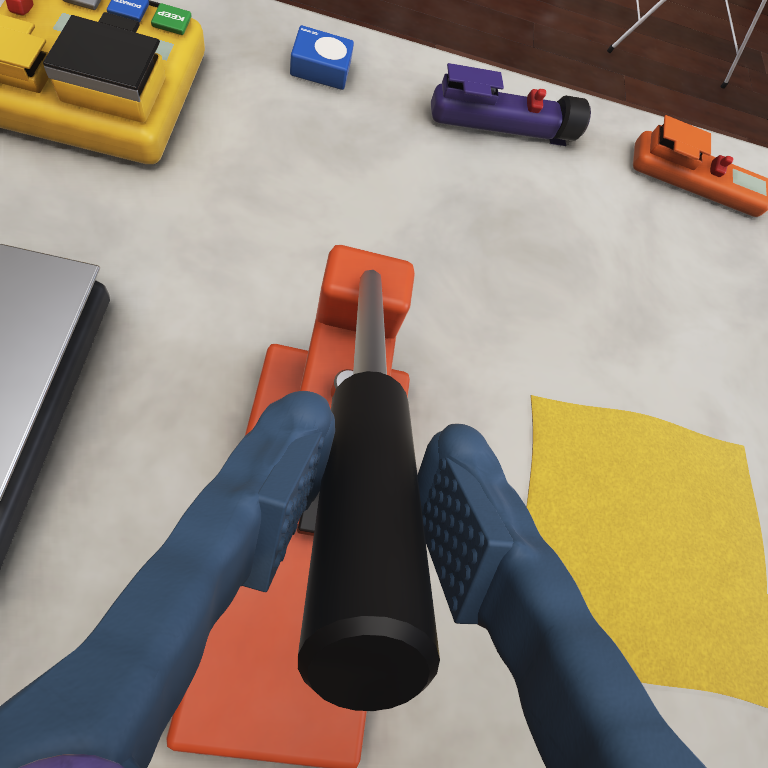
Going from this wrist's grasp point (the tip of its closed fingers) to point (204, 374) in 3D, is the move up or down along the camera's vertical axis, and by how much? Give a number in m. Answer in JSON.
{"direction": "up", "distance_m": 0.027}

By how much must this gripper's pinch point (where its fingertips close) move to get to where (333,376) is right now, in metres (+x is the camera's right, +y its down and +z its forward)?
(-0.026, -0.023, 0.166)

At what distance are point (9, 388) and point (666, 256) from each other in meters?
0.620

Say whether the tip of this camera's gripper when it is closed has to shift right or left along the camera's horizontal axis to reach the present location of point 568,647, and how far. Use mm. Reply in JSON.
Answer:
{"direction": "right", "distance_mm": 31}

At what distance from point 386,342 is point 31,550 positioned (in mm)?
276

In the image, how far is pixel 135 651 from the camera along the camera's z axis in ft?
0.208

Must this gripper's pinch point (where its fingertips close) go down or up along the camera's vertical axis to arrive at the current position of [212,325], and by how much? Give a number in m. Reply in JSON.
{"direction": "up", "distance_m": 0.068}

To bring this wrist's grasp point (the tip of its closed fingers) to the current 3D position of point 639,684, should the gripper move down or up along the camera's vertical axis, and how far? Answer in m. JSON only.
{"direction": "down", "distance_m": 0.025}

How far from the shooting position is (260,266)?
473mm

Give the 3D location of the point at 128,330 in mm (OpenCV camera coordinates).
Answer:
(-205, -43, 426)

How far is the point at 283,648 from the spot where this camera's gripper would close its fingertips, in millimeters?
268

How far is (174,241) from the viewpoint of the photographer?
465mm

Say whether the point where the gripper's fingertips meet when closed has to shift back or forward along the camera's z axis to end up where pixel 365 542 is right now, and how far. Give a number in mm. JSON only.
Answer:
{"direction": "back", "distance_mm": 37}

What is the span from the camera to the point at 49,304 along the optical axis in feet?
1.225

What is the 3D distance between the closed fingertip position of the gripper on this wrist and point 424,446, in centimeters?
30.9

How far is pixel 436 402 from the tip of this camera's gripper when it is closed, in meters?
0.327

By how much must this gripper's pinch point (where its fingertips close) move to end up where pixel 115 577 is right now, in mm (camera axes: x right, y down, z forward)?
(-179, 112, 224)

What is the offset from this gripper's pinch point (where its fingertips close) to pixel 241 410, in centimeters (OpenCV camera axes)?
(-11.0, 0.2, 28.5)

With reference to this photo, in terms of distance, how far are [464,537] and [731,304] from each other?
1.975 feet

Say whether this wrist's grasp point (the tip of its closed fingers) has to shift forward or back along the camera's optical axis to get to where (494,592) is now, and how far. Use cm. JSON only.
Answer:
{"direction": "back", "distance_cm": 3.3}
